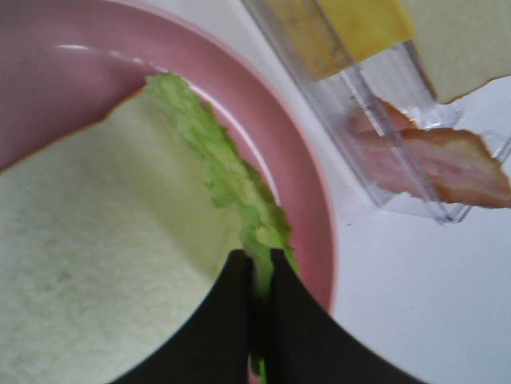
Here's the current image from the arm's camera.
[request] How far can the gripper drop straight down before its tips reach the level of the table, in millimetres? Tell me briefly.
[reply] The tool tip's height over the table is 82 mm.
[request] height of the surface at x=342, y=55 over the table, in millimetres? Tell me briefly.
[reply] Measured up from the table, the surface at x=342, y=55 is at 49 mm.
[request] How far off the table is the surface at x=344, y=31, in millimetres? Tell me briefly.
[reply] Measured up from the table, the surface at x=344, y=31 is at 58 mm.
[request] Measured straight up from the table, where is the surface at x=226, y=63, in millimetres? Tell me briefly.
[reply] The surface at x=226, y=63 is 30 mm above the table.
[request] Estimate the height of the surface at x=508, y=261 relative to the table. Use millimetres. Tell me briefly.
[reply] Relative to the table, the height of the surface at x=508, y=261 is 0 mm.
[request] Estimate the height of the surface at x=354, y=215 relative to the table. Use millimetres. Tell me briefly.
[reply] Relative to the table, the height of the surface at x=354, y=215 is 0 mm.
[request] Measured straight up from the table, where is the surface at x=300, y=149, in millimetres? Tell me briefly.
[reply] The surface at x=300, y=149 is 29 mm above the table.
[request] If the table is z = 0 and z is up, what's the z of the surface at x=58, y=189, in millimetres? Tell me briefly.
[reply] Relative to the table, the height of the surface at x=58, y=189 is 24 mm.
